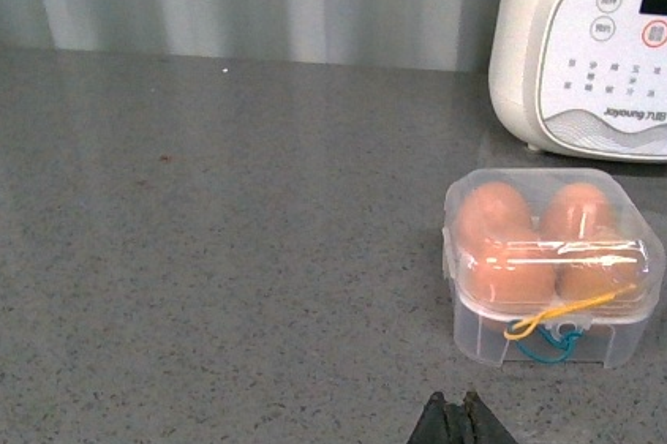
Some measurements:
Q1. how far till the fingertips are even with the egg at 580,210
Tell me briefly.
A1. 22.7 centimeters more.

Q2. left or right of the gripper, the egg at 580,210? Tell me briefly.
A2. It's right for the egg at 580,210.

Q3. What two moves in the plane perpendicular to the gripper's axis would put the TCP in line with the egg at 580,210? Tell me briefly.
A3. Move 9.2 centimeters right and 6.3 centimeters down.

